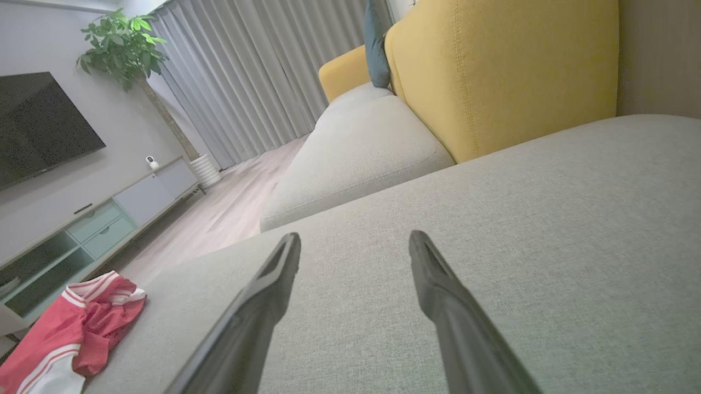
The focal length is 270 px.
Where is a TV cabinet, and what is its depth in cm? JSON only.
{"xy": [93, 224], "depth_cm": 195.4}
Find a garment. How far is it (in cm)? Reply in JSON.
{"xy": [76, 328], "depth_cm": 38.6}
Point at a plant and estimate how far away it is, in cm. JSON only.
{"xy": [120, 44], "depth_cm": 257.3}
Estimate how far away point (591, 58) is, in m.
0.466
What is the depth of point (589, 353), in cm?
17.5
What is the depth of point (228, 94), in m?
3.682
